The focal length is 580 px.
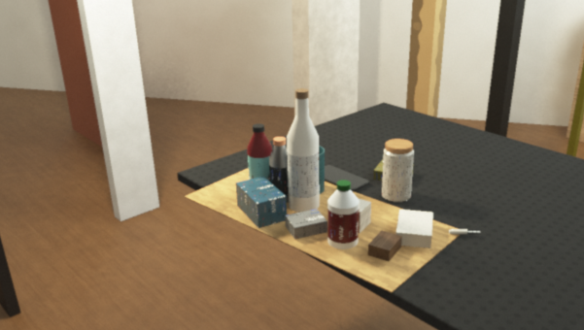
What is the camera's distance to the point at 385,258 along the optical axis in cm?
122.6

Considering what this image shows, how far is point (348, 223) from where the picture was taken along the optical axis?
1.248 metres

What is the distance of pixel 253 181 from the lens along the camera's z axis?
1.443 meters

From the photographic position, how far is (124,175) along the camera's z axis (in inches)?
105.67

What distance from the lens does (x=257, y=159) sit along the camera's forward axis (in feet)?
4.804

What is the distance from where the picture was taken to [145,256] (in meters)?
2.466

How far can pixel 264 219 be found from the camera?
4.478ft

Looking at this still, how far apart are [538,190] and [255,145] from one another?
756mm

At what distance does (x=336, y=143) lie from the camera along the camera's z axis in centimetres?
184.8

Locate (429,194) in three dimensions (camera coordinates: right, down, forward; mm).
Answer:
(359, 78, 1507)

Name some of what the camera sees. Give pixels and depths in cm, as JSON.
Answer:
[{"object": "box", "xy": [261, 202], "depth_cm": 134.4}, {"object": "phone", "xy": [341, 174], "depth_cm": 160.9}, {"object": "bottle", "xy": [343, 217], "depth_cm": 124.1}]

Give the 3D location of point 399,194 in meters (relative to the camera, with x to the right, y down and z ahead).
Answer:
(0.273, 0.075, 1.455)

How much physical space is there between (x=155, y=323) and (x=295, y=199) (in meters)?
0.940

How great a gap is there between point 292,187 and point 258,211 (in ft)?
0.378

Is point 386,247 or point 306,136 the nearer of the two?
point 386,247

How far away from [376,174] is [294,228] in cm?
38.0
